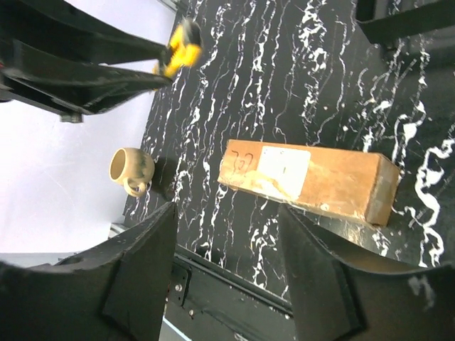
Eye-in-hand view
Operator: Would pulling the box at pixel (x=325, y=181) to the left bring it closer to the centre of the photo?
Robot: yes
Operator: Turn this picture through a half turn: is the beige ceramic mug then on the left or right of it?
Robot: right
Operator: To turn away from the beige ceramic mug, should the wrist camera pan left or right?
Robot: right
